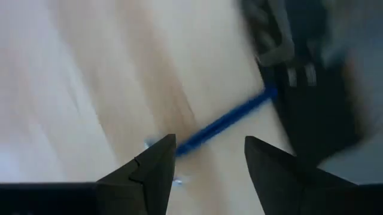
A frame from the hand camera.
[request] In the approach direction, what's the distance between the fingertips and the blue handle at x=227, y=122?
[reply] 0.052 m along the approach axis.
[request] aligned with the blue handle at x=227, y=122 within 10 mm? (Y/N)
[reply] N
